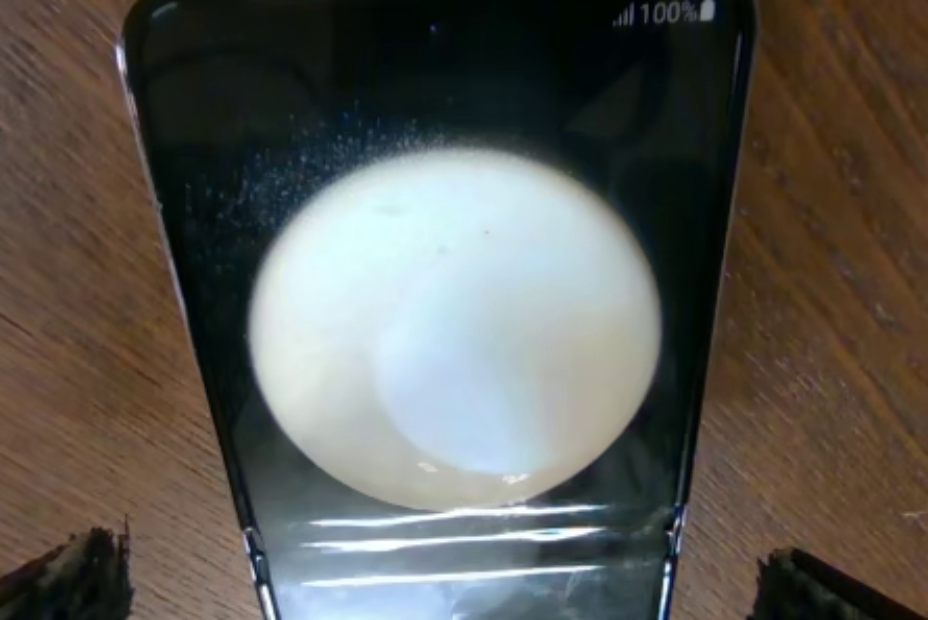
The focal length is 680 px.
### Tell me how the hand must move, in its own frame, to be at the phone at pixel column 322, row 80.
Left: 1.5 centimeters; up: 6.5 centimeters; forward: 1.3 centimeters.

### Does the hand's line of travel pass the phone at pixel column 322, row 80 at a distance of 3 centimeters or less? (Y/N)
N.

